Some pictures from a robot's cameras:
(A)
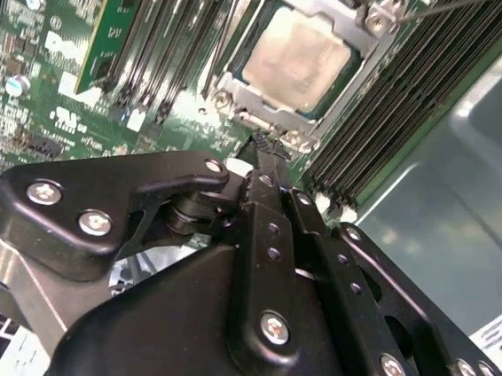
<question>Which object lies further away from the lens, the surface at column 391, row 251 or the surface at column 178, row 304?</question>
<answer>the surface at column 391, row 251</answer>
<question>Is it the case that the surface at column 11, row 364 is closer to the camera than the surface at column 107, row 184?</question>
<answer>no</answer>
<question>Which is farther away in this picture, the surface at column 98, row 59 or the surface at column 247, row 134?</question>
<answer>the surface at column 247, row 134</answer>
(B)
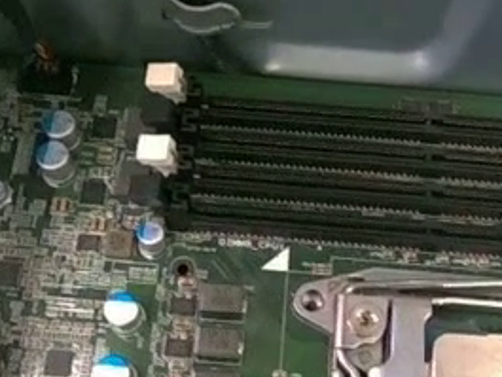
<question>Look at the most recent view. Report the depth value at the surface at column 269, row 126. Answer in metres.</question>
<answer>0.200 m</answer>
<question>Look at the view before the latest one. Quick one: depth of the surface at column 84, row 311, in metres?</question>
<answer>0.062 m</answer>
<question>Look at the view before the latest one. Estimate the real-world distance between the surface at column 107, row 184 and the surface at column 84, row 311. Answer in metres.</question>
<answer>0.029 m</answer>
